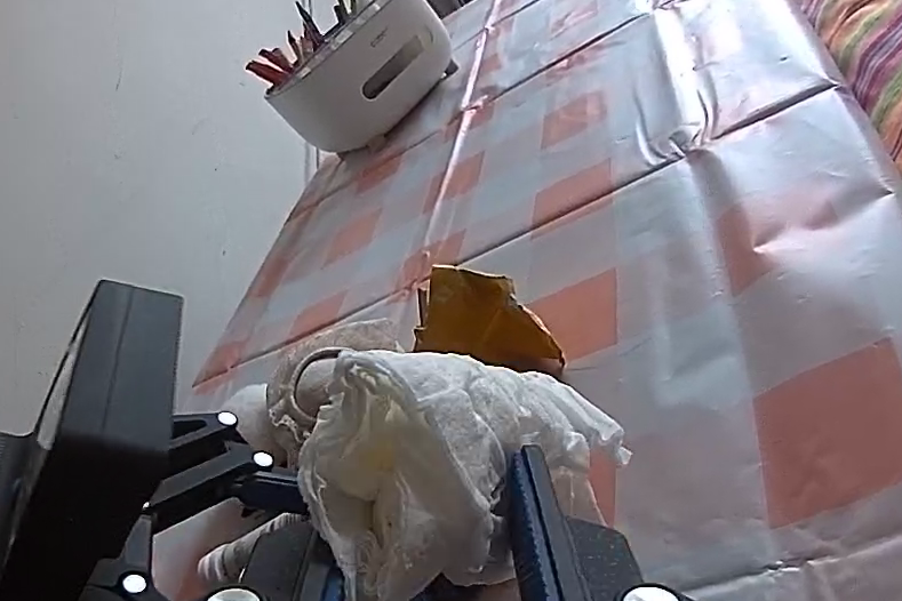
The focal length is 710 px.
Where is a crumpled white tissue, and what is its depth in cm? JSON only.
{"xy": [431, 470], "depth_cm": 10.8}
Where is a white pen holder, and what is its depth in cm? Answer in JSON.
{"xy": [362, 81], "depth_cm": 71.2}
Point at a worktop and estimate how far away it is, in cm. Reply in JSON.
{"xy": [671, 264], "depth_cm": 31.5}
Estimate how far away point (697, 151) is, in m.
0.363
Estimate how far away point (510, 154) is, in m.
0.521
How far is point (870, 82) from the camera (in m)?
0.329
